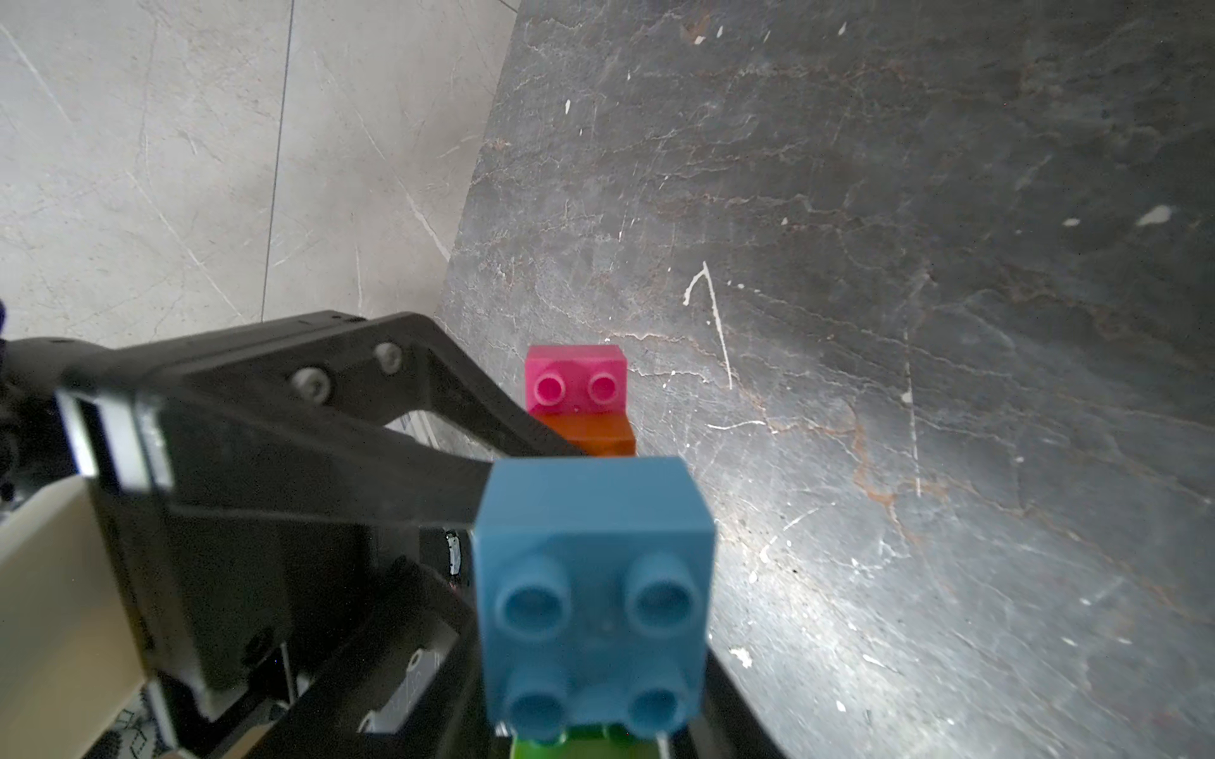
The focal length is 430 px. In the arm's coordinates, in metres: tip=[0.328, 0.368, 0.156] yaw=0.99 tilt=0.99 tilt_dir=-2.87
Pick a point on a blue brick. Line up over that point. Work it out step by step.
Blue brick: at (592, 533)
Where the gripper would land: (830, 534)
Gap right in the image ≈ 0.031 m, ignoring height (the point only appears left of the landing spot because of the viewpoint)
Gap up in the image ≈ 0.026 m
Image right, in the arm's axes = (cos(yaw), sin(yaw)) = (cos(0.99), sin(0.99)) = (0.549, 0.836)
Image up, in the arm's axes = (-sin(yaw), cos(yaw)) = (-0.836, 0.549)
Move = gap right · image right + gap up · image up = 0.031 · (0.549, 0.836) + 0.026 · (-0.836, 0.549) = (-0.005, 0.040) m
Goal = tip + move = (0.328, 0.368) + (-0.005, 0.040) = (0.323, 0.408) m
Length of the move = √((-0.005)² + 0.040²) = 0.040 m
Lined up already (within 0.02 m)? 0.040 ≥ 0.02, so no
